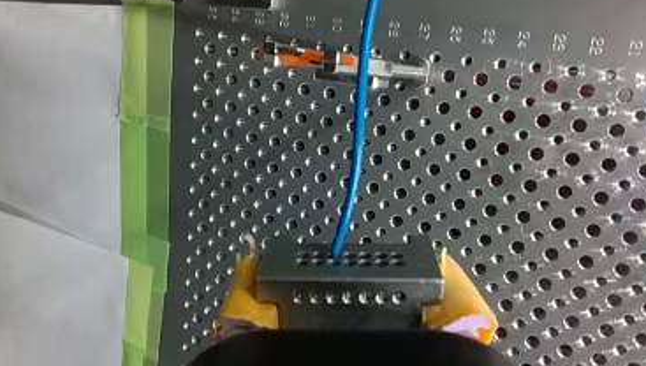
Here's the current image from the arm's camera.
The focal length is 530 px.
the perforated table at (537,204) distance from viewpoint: 0.32 m.
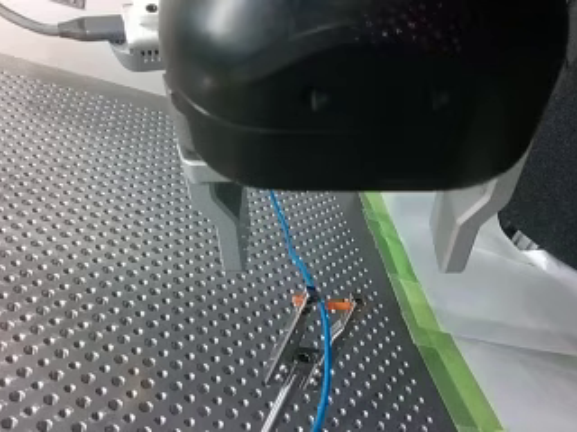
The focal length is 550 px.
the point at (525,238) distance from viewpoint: 0.91 m.
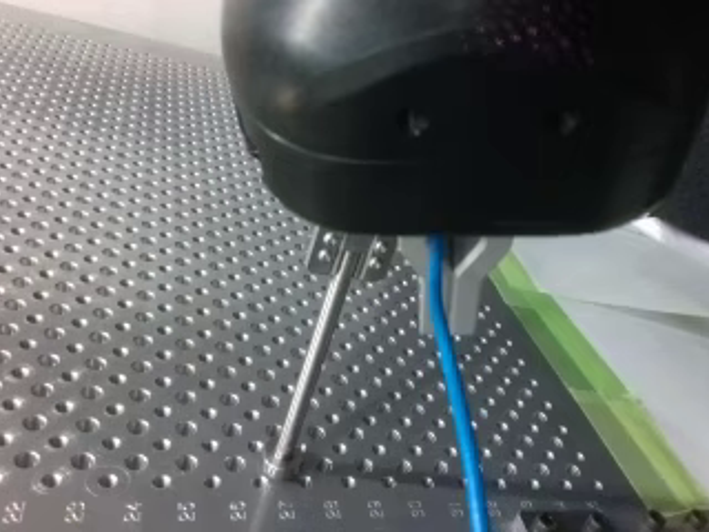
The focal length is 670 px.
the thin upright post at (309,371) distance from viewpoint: 0.27 m.
